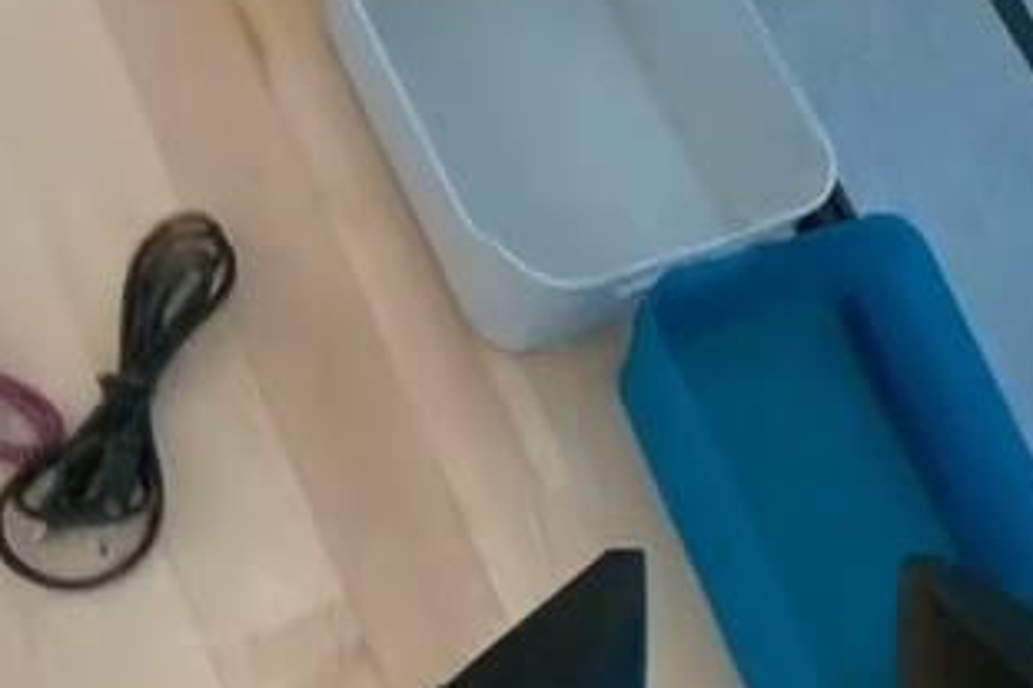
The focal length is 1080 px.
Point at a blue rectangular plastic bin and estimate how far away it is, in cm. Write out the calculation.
Pixel: (835, 453)
Opposite edges: (696, 564), (1008, 408)
Span in pixels = sqrt((1008 - 696)^2 + (564 - 408)^2) = 349 px
Actual span: about 13.6 cm
Distance from the camera = focal length * actual span / span in pixels = 1080 * 13.6 / 349 = 42.1 cm
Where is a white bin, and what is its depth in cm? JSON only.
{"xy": [592, 117], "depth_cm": 46.7}
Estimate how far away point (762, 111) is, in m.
0.422
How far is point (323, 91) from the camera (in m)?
0.431
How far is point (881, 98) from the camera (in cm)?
167.7
